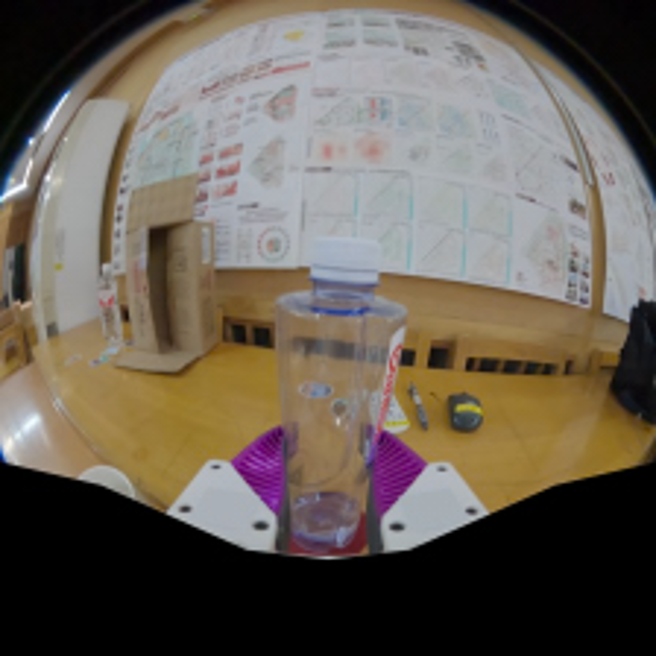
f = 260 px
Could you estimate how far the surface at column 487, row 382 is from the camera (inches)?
Its depth is about 18.1 in.

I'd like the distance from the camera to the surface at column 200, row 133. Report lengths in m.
Around 0.537 m.

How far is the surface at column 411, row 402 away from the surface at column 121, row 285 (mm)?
1090 mm or so.

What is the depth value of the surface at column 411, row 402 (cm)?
Looks like 39.7 cm.

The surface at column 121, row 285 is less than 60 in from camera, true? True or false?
True

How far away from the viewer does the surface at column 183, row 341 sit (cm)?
The camera is 53.0 cm from the surface at column 183, row 341.

